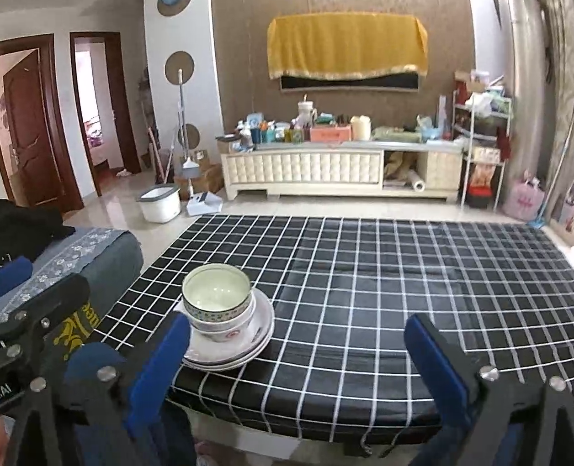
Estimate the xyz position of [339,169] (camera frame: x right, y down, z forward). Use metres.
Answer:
(0.349, -0.426, 1.821)

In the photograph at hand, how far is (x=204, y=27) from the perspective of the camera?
1730 mm

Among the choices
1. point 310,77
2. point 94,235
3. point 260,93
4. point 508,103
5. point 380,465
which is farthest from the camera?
point 260,93

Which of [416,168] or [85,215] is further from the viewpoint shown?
[85,215]

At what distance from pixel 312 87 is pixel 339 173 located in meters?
0.67

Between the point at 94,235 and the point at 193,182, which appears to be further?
the point at 193,182

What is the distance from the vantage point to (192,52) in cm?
185.4

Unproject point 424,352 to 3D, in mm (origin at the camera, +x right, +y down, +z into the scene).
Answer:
(53, 47, 93)

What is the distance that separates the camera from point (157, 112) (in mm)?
2157

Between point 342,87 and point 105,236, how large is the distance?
174.8cm

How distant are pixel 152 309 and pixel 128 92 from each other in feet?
11.77

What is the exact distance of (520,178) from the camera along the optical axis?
4.656ft

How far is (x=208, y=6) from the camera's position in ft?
5.33

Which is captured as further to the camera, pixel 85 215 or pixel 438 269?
pixel 85 215

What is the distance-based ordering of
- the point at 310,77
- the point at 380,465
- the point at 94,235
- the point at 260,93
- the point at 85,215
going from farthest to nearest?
1. the point at 85,215
2. the point at 260,93
3. the point at 310,77
4. the point at 94,235
5. the point at 380,465

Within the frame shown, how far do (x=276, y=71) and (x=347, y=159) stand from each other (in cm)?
83.7

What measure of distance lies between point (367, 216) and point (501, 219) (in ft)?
3.18

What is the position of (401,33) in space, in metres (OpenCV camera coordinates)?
(0.787, -1.407, 1.465)

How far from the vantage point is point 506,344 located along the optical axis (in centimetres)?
34.0

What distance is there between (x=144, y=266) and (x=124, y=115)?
2.69 m

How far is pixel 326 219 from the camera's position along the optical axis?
0.79 meters

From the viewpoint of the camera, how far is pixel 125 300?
53.9 cm

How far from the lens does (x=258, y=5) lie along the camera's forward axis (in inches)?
63.12
